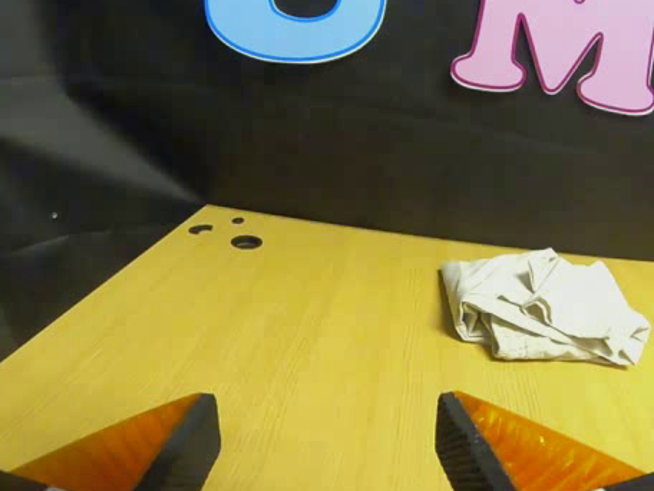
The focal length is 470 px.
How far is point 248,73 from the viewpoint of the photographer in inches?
26.65

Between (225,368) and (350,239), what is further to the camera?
(350,239)

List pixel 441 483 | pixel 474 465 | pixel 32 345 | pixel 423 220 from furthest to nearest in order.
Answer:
pixel 423 220 → pixel 32 345 → pixel 441 483 → pixel 474 465

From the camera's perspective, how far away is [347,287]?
673 mm

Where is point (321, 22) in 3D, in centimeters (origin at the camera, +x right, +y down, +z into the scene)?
(-0.9, -36.9, 59.8)

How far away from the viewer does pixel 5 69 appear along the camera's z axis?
62.9 cm

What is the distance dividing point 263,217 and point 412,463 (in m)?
0.621

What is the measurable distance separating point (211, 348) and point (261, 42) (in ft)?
1.646

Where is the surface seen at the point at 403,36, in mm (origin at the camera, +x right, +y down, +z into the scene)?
(112, -343, 598)

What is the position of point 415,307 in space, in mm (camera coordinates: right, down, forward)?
(123, 101, 633)

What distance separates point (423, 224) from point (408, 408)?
44.0cm

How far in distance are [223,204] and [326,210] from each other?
0.681 ft

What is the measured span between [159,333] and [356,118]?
465 millimetres

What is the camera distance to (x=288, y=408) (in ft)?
1.460

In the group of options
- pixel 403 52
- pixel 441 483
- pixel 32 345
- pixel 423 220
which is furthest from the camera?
pixel 423 220

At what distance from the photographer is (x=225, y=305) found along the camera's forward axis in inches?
23.98

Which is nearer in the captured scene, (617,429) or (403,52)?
(617,429)

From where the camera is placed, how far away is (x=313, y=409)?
0.445 metres

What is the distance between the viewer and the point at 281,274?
69.6cm

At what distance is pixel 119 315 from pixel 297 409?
281mm

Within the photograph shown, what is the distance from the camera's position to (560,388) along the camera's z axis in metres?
0.474

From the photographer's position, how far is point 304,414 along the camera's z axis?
0.439 m

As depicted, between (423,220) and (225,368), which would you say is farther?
(423,220)
